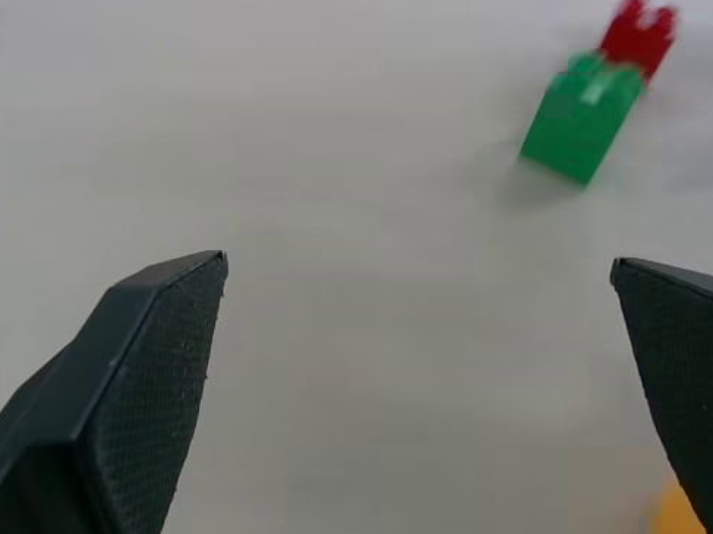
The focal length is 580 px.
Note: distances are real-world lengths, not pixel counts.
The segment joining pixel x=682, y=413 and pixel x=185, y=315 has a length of 2.8 inches.
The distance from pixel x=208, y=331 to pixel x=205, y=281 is 0.3 inches.
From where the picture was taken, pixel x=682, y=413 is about 3.1 inches away.
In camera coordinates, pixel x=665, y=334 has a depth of 3.3 inches.
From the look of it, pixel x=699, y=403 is 3.0 inches from the camera.
